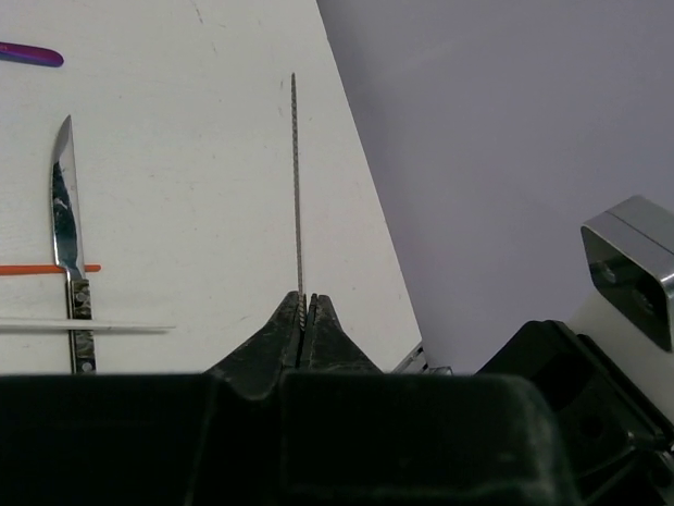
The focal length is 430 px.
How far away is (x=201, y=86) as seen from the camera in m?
0.42

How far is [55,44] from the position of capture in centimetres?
30.9

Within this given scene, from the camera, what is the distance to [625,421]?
141 mm

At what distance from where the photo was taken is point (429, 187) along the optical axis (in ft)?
2.30

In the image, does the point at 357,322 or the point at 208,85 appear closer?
the point at 208,85

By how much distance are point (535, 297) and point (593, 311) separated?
50.4 centimetres

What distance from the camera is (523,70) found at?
59.9 centimetres

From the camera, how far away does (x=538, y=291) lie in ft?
2.12

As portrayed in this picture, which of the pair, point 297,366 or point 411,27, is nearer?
point 297,366

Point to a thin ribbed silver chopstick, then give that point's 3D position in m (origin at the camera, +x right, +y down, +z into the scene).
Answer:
(297, 186), at (-0.046, -0.077, 0.494)

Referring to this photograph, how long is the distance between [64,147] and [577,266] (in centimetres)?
62.9

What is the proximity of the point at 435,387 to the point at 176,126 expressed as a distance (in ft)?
1.32

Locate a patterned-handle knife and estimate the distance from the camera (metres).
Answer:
(63, 208), 0.285 metres

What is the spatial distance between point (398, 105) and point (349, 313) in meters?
0.37

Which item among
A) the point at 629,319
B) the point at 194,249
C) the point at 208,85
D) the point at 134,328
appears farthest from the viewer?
the point at 208,85

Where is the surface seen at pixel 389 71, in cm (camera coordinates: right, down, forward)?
(8.6, -29.6, 69.7)

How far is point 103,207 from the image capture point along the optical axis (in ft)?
1.02

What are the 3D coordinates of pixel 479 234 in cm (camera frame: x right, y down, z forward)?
(22.3, -2.9, 67.3)

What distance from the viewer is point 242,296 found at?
1.319 ft

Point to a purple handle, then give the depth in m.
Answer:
(23,52), 0.288 m
